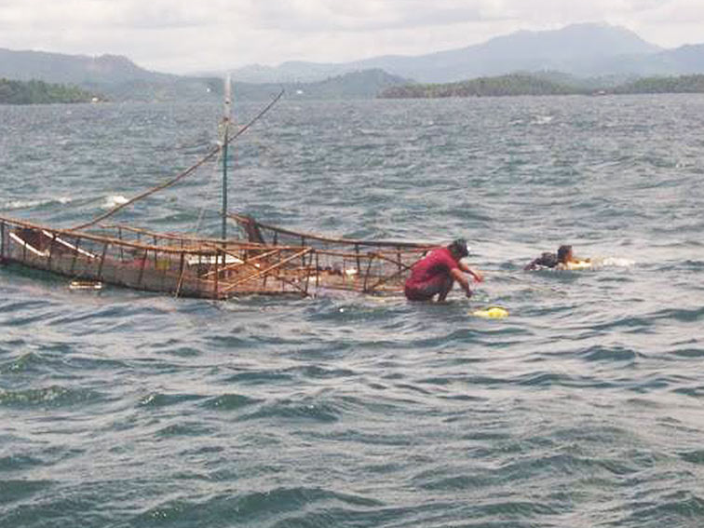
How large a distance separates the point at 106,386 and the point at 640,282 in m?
15.1

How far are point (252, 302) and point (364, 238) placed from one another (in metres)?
13.2

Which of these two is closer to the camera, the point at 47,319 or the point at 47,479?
the point at 47,479

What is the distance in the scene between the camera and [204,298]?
2845 centimetres

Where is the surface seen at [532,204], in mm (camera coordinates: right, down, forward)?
(7705, -2549, 48844)

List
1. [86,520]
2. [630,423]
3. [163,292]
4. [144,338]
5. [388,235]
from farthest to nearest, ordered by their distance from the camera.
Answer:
[388,235] → [163,292] → [144,338] → [630,423] → [86,520]

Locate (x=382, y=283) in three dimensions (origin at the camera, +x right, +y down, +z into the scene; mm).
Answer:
(777, 502, 29366)

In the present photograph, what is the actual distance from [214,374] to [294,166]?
53882 millimetres

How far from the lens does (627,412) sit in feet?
58.7

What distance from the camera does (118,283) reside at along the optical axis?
1191 inches

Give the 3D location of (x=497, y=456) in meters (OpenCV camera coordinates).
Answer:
(2.03, 2.68, 15.94)

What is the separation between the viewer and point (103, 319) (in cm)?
2636

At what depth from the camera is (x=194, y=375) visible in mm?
20978

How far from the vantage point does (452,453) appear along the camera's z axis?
1607cm

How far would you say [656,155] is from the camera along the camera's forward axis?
2812 inches

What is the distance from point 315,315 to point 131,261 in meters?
7.01

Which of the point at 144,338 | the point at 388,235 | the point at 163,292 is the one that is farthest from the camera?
the point at 388,235

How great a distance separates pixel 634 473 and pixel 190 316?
13.7 meters

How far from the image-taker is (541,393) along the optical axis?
62.9 feet

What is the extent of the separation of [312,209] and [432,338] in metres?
26.1

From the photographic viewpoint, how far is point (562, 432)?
1679 cm

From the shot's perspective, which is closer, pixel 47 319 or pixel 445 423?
pixel 445 423
